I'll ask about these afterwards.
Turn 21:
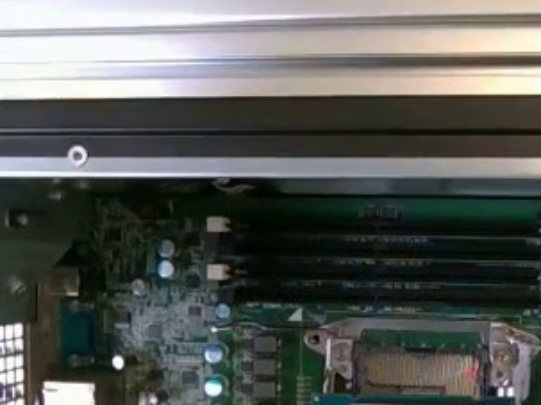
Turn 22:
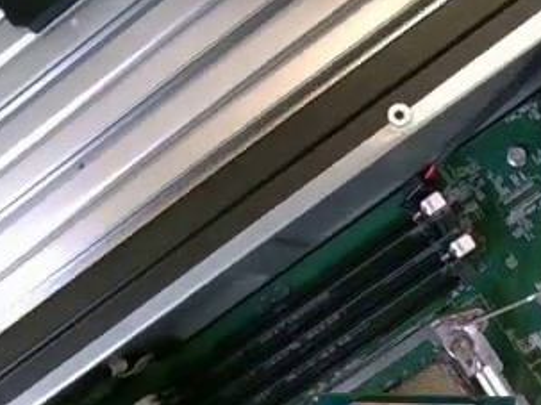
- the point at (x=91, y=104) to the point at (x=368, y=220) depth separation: 0.06m
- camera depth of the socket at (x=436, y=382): 0.28m
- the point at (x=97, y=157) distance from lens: 0.35m
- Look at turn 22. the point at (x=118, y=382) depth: 0.31m
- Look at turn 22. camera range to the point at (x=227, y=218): 0.15m
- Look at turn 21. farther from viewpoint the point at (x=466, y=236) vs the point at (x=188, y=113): The point at (x=466, y=236)
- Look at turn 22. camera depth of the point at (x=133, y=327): 0.16m
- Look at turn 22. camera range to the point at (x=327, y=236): 0.30m
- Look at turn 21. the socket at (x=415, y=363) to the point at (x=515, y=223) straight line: 0.07m
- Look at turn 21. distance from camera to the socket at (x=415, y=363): 0.29m
